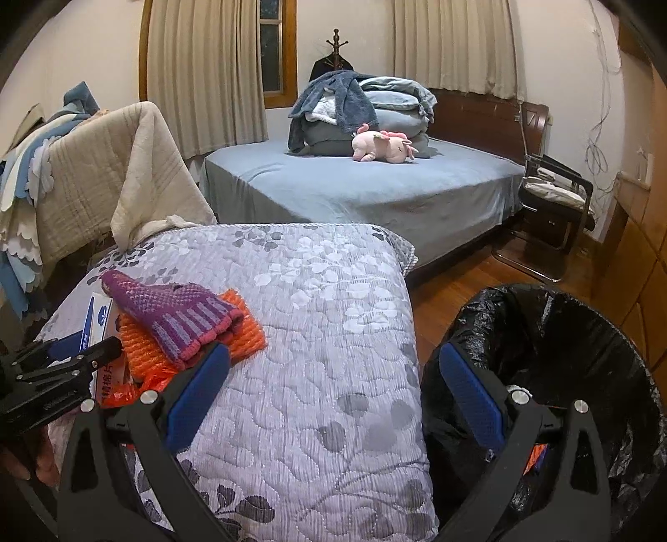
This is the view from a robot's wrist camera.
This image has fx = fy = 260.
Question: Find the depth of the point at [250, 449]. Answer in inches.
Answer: 5.9 in

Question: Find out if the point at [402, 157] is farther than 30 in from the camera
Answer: Yes

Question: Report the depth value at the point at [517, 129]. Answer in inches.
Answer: 58.2 in

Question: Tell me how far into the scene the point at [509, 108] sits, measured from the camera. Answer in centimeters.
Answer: 145.0 cm

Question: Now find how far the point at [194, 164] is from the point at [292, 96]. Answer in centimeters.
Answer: 128.5 cm

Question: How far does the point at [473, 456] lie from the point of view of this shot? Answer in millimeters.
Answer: 114 mm

